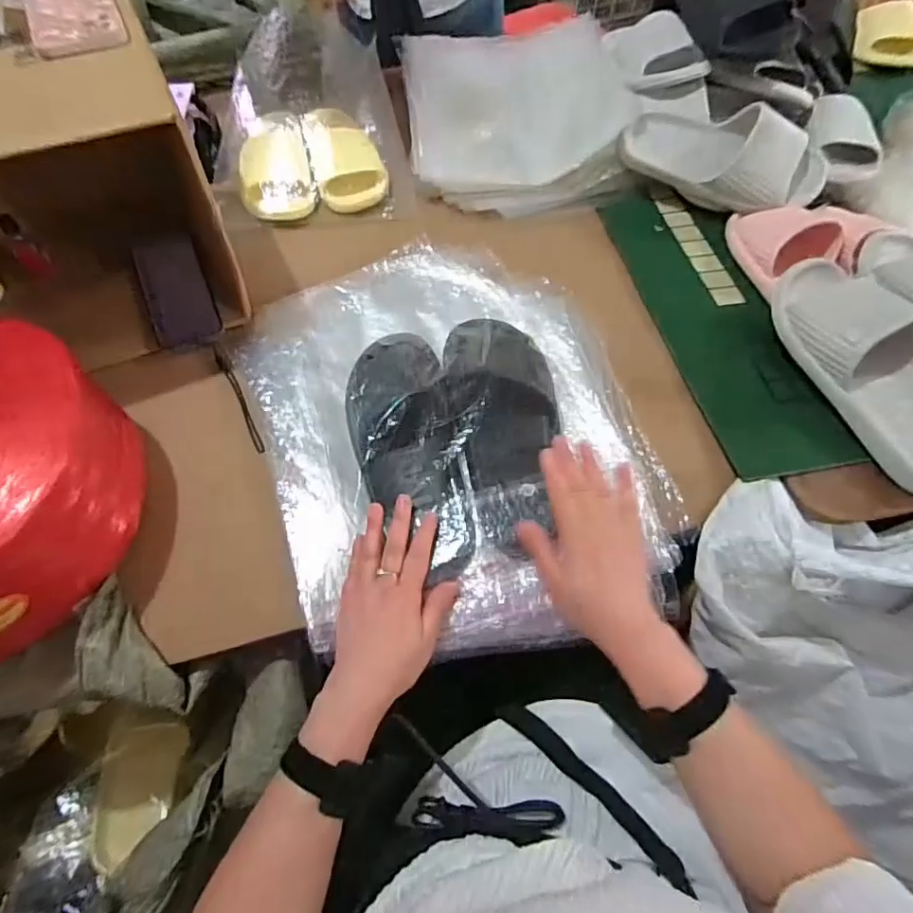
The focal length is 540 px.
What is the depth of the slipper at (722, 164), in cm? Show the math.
Edge pixels: (628, 167), (818, 150)
True size across the line of sight ≈ 25.8 cm
Size in pixels = √((818 − 628)² + (167 − 150)²) = 191 px
Distance = focal length × true size ÷ size in pixels = 540 × 25.8 ÷ 191 = 72.9 cm
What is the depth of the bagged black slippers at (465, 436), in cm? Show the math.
Edge pixels: (457, 325), (455, 578)
True size across the line of sight ≈ 25.4 cm
Size in pixels = √((457 − 455)² + (578 − 325)²) = 253 px
Distance = focal length × true size ÷ size in pixels = 540 × 25.4 ÷ 253 = 54.2 cm
